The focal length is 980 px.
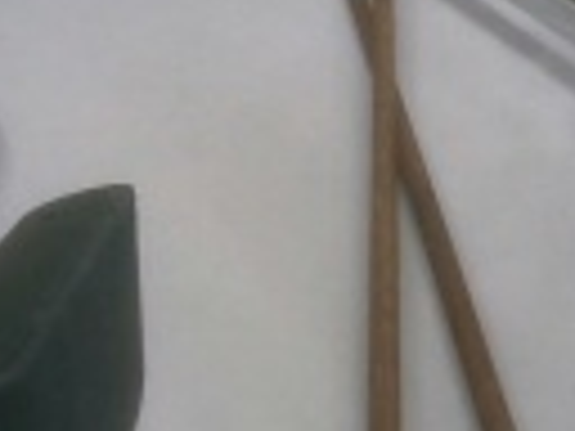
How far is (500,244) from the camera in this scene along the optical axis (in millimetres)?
224

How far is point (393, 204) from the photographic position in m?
0.230

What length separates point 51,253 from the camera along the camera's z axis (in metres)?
0.087

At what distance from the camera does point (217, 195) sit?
237mm

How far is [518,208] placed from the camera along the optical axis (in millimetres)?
229

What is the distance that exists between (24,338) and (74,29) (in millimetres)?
214

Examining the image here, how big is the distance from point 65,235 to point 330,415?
12.3cm

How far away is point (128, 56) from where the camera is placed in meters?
0.267

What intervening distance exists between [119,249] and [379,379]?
0.117 meters

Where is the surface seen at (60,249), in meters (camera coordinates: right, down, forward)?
(-0.020, 0.003, 0.088)

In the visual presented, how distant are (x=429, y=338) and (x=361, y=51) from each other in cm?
8.8

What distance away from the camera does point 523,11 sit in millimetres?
268

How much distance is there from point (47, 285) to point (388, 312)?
0.138 metres

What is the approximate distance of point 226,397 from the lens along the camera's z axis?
0.206 m

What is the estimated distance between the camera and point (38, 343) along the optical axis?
0.241ft

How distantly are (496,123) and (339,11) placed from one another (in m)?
0.058

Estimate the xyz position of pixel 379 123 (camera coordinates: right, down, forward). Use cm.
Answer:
(2.3, -2.3, 24.3)

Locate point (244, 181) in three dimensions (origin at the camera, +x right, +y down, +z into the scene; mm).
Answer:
(-10, -8, 239)
